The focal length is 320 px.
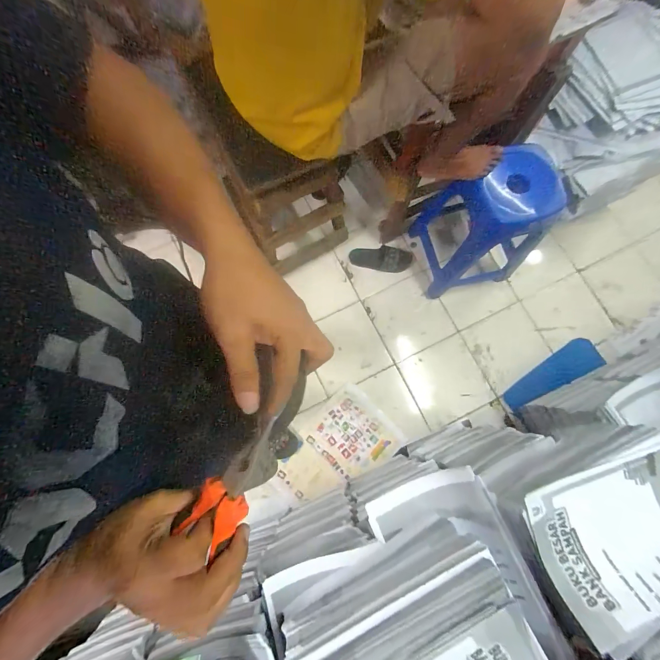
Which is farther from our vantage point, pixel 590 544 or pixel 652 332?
pixel 652 332

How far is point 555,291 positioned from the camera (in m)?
1.36

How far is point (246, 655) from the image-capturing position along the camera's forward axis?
20.27 inches

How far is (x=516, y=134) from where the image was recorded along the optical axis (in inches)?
40.16

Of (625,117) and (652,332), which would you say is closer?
(625,117)

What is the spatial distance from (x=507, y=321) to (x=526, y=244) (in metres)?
0.32

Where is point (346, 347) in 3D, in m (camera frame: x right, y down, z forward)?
(0.065, 0.070, 1.292)

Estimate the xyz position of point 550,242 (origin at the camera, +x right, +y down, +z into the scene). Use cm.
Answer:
(94.7, -37.6, 137.1)

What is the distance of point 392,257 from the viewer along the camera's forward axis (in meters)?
1.34

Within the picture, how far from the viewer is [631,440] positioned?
0.61 metres

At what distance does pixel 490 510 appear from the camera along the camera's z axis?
562mm

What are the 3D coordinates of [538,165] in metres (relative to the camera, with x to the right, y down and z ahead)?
(0.597, -0.470, 0.914)

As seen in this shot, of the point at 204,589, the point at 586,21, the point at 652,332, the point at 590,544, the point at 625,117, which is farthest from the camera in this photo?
the point at 652,332

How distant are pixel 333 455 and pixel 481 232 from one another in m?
0.93

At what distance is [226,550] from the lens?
0.23 meters

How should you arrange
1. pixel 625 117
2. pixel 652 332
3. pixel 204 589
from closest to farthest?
pixel 204 589, pixel 625 117, pixel 652 332

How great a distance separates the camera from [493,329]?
1.31 meters

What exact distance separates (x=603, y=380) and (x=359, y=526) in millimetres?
1002

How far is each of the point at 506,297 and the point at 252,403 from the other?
1359 millimetres

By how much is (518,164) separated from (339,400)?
95.9 centimetres

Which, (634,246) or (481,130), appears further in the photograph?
(634,246)

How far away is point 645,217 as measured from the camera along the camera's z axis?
137.3 centimetres

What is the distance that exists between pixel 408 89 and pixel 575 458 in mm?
768
